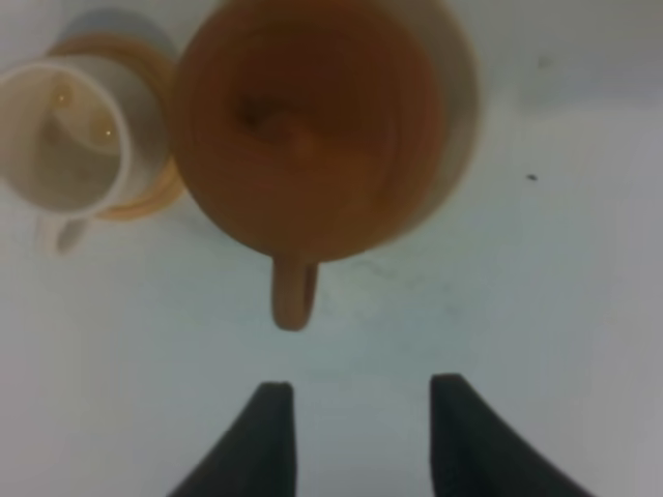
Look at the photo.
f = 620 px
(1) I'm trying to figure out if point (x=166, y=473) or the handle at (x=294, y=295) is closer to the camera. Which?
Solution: The handle at (x=294, y=295)
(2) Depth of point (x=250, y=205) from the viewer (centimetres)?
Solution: 19.9cm
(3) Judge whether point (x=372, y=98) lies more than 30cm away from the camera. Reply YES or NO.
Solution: NO
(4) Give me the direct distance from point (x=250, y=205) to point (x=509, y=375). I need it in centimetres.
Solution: 14.4cm
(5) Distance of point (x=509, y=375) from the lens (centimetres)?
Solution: 27.2cm
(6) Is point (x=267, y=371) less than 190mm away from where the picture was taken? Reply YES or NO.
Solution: NO
